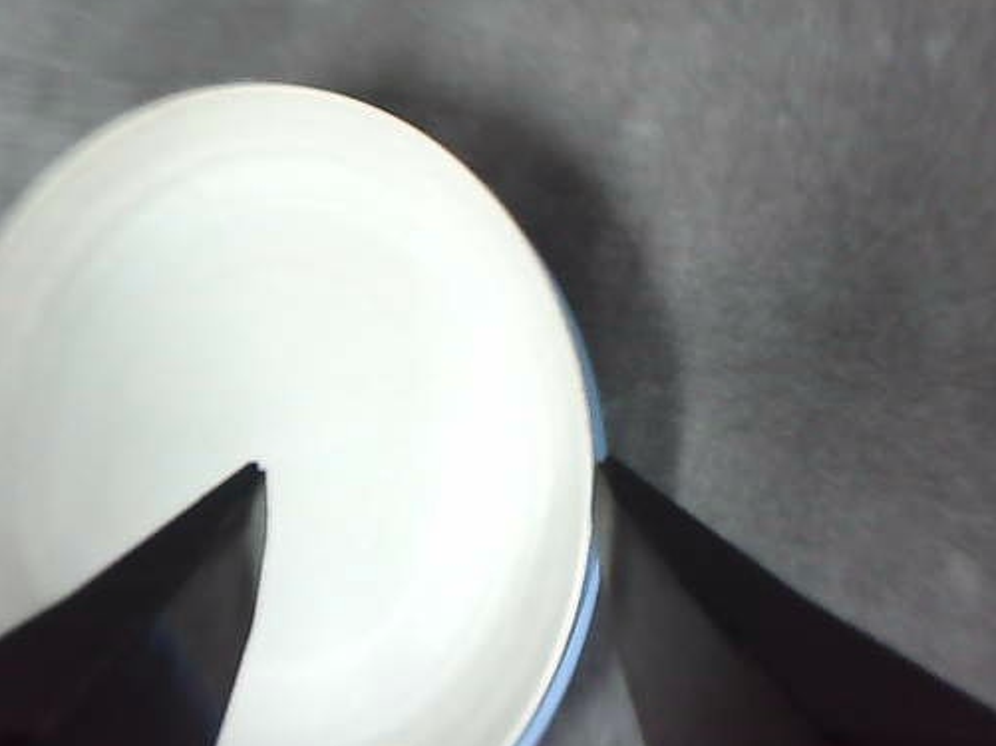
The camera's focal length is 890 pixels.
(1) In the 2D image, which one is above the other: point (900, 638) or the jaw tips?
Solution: The jaw tips
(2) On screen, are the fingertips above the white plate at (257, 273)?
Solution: No
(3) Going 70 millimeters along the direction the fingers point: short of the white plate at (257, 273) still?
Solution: Yes
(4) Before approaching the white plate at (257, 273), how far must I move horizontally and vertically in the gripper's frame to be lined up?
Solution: 5.1 centimeters to the left, 2.5 centimeters down
